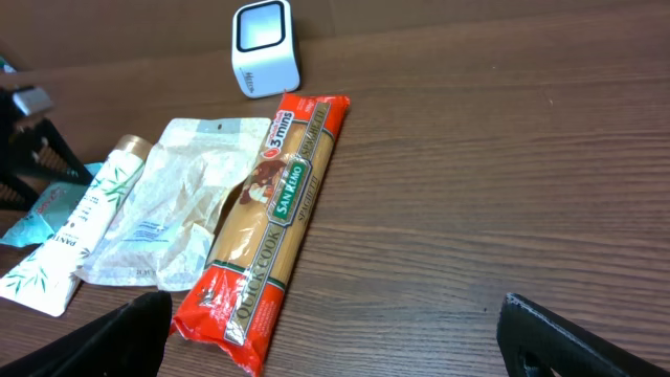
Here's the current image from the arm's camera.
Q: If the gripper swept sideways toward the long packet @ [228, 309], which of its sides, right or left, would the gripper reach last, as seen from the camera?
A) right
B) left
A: B
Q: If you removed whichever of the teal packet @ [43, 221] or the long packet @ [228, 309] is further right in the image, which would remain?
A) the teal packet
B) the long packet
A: A
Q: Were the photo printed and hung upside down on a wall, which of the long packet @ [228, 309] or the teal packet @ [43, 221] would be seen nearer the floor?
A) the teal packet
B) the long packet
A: A
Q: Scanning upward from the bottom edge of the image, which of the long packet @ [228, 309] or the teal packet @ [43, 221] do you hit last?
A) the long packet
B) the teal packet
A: B
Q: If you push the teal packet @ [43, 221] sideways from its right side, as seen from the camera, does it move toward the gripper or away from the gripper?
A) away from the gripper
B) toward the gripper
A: A
